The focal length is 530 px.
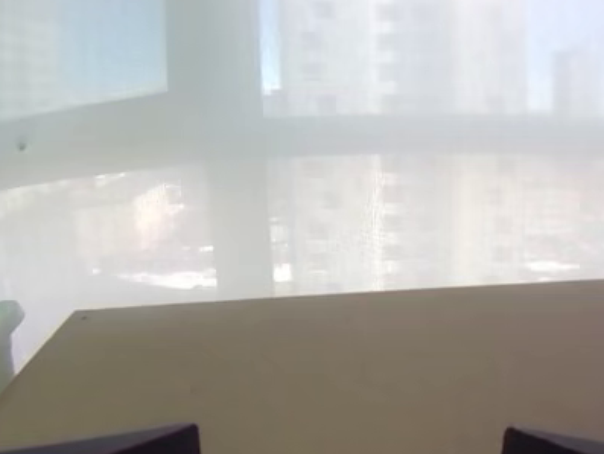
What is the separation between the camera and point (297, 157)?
653 mm

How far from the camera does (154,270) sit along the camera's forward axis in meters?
0.70

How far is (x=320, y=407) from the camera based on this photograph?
33.8 cm

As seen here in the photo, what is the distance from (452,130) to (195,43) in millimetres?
338

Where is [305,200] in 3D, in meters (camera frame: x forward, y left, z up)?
(0.666, -0.004, 0.034)

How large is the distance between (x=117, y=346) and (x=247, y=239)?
26.6 centimetres

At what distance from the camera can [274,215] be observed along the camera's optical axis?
2.207 ft

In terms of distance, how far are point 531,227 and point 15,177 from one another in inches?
28.46

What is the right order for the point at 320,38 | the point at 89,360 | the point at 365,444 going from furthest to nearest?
1. the point at 320,38
2. the point at 89,360
3. the point at 365,444

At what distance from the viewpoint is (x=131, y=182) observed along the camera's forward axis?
67.4 cm

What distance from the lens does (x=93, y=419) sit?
33.5 centimetres

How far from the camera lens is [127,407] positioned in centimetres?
34.9

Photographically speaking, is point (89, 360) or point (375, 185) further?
point (375, 185)

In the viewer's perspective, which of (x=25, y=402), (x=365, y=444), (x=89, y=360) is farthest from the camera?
(x=89, y=360)

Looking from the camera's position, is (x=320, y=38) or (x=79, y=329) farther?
(x=320, y=38)

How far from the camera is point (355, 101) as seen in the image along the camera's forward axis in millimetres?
633

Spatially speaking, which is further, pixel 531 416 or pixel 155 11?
pixel 155 11

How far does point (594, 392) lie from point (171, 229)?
541 mm

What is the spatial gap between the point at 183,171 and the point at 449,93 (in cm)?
34.8

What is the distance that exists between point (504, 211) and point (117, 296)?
542mm

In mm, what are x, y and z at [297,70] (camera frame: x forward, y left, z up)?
(628, 8, 193)

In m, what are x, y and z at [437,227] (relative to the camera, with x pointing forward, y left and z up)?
(0.661, -0.173, 0.001)

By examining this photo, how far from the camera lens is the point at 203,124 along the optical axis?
651 mm
